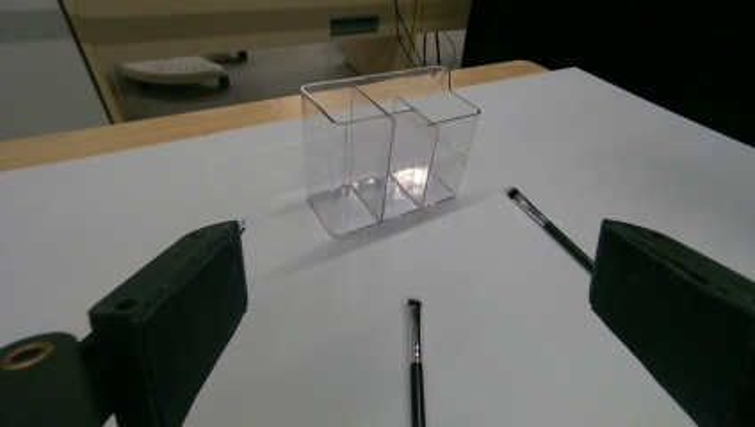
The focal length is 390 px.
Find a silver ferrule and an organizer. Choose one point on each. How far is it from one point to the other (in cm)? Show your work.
Silver ferrule: at (520, 200), depth ≈ 36.1 cm
Organizer: at (389, 121), depth ≈ 25.7 cm
Offset across the image ≈ 13.5 cm
Depth offset = 36.1 − 25.7 = 10.4 cm
Total distance = √(offset across the image² + depth offset²) = √(13.5² + 10.4²) = 17.0 cm
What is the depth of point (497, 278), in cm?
28.9
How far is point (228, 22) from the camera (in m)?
1.297
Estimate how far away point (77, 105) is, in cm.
118.7
